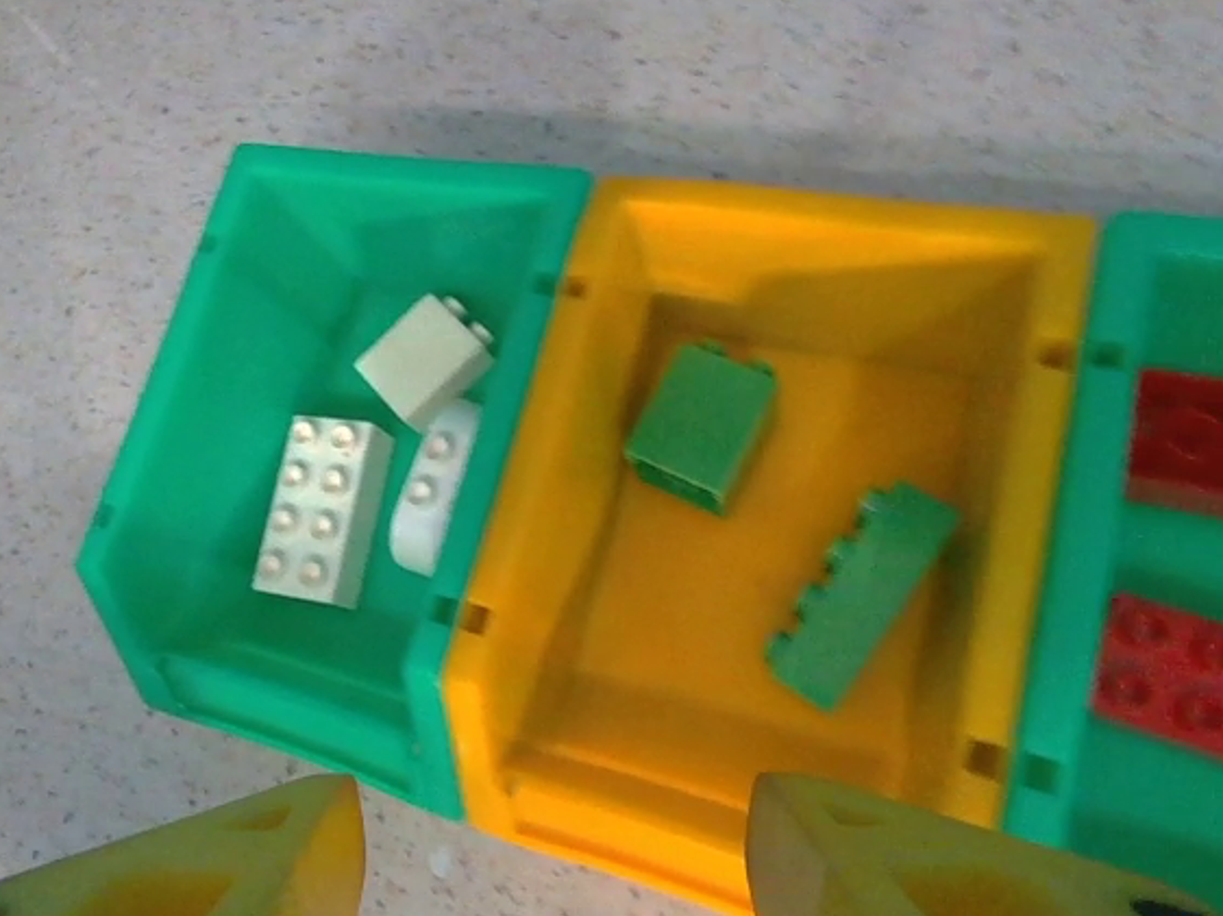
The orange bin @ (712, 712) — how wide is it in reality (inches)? 4.7 in
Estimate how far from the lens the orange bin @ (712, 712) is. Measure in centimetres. 25.6 cm
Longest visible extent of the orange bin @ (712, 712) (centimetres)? 18.0 cm
